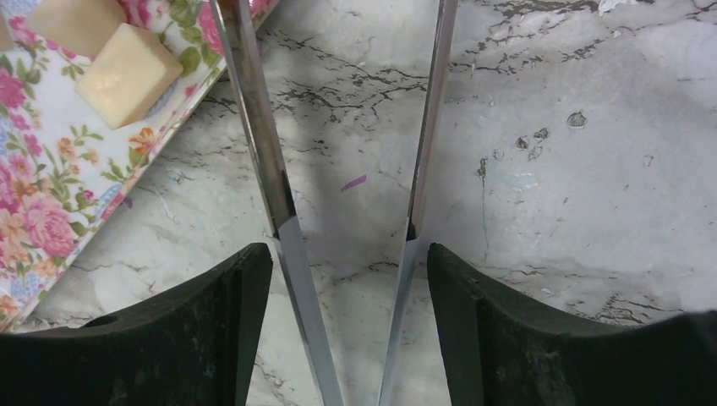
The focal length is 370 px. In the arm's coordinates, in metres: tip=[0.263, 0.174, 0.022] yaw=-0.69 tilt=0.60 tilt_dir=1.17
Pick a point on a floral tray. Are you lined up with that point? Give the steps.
Floral tray: pixel (73, 164)
Where the gripper would land if lowered straight down: (353, 241)
Offset right in the picture ≈ -0.132 m
Offset up in the picture ≈ 0.031 m
Picture right, in the arm's axes = (cos(yaw), sin(yaw)) = (cos(-0.69), sin(-0.69)) = (0.771, -0.637)
Picture up, in the arm's axes = (-sin(yaw), cos(yaw)) = (0.637, 0.771)
Move = offset right · picture right + offset up · picture up = -0.132 · (0.771, -0.637) + 0.031 · (0.637, 0.771) = (-0.082, 0.108) m
Target = tip + move = (0.263, 0.174) + (-0.082, 0.108) = (0.181, 0.282) m
Distance to move = √((-0.082)² + 0.108²) = 0.136 m
Lined up (within 0.02 m)? 0.136 ≥ 0.02, so no
